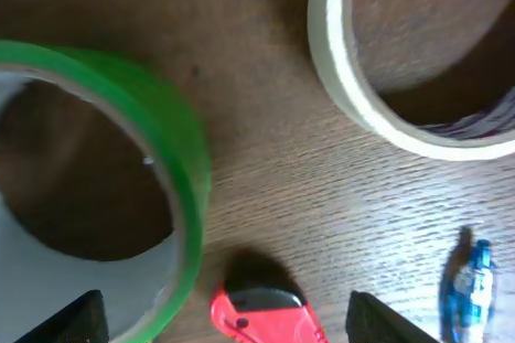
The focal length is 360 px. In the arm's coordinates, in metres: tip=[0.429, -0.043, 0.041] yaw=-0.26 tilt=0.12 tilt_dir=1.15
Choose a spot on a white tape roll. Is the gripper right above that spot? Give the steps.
White tape roll: pixel (431, 90)
Where the gripper would land: (227, 227)
Gap right in the picture ≈ 0.072 m
Gap up in the picture ≈ 0.053 m
Picture right, in the arm's axes = (cos(yaw), sin(yaw)) = (cos(-0.26), sin(-0.26)) = (0.966, -0.257)
Picture up, in the arm's axes = (-sin(yaw), cos(yaw)) = (0.257, 0.966)
Move = gap right × picture right + gap up × picture up = 0.072 × (0.966, -0.257) + 0.053 × (0.257, 0.966) = (0.083, 0.033) m
Goal = tip + move = (0.429, -0.043) + (0.083, 0.033) = (0.512, -0.010) m
Length of the move = √(0.083² + 0.033²) = 0.089 m
Lined up (within 0.02 m)? 0.089 ≥ 0.02, so no
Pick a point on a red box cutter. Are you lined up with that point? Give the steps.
Red box cutter: pixel (277, 331)
Where the gripper would land: (227, 227)
Gap right in the picture ≈ 0.019 m
Gap up in the picture ≈ -0.038 m
Picture right, in the arm's axes = (cos(yaw), sin(yaw)) = (cos(-0.26), sin(-0.26)) = (0.966, -0.257)
Picture up, in the arm's axes = (-sin(yaw), cos(yaw)) = (0.257, 0.966)
Move = gap right × picture right + gap up × picture up = 0.019 × (0.966, -0.257) + (-0.038) × (0.257, 0.966) = (0.009, -0.042) m
Goal = tip + move = (0.429, -0.043) + (0.009, -0.042) = (0.438, -0.085) m
Length of the move = √(0.009² + (-0.042)²) = 0.043 m
Lined up (within 0.02 m)? 0.043 ≥ 0.02, so no
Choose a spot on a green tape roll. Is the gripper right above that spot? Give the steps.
Green tape roll: pixel (45, 190)
Where the gripper would land: (227, 227)
Gap right in the picture ≈ -0.069 m
Gap up in the picture ≈ 0.016 m
Picture right, in the arm's axes = (cos(yaw), sin(yaw)) = (cos(-0.26), sin(-0.26)) = (0.966, -0.257)
Picture up, in the arm's axes = (-sin(yaw), cos(yaw)) = (0.257, 0.966)
Move = gap right × picture right + gap up × picture up = -0.069 × (0.966, -0.257) + 0.016 × (0.257, 0.966) = (-0.063, 0.033) m
Goal = tip + move = (0.429, -0.043) + (-0.063, 0.033) = (0.366, -0.010) m
Length of the move = √((-0.063)² + 0.033²) = 0.071 m
Lined up (within 0.02 m)? 0.071 ≥ 0.02, so no
